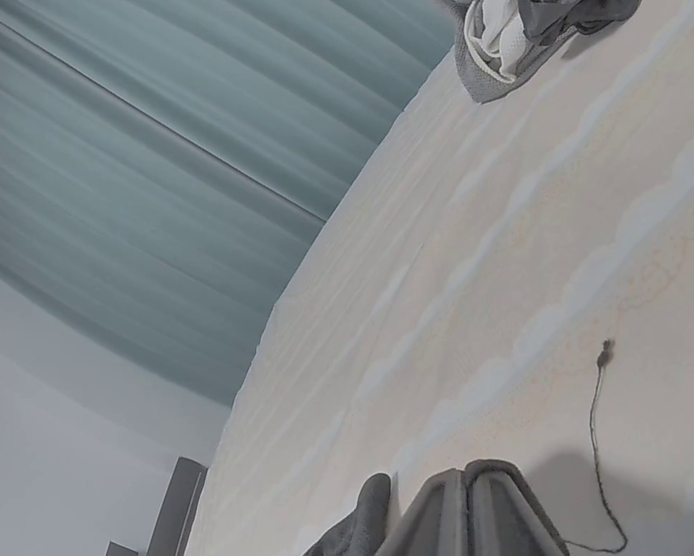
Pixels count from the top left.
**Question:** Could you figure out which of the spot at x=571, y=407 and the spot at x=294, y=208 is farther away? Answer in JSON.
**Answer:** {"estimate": "spot at x=294, y=208"}

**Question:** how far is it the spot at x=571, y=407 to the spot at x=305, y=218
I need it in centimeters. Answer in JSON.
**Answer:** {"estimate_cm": 172.5}

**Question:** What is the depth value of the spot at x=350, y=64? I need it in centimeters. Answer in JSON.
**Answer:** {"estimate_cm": 135.5}

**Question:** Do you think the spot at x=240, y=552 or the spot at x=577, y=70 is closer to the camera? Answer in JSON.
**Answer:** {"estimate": "spot at x=577, y=70"}

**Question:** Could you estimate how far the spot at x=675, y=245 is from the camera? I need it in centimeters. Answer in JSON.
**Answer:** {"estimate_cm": 7.8}

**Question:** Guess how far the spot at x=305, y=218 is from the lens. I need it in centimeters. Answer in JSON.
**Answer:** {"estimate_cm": 176.7}

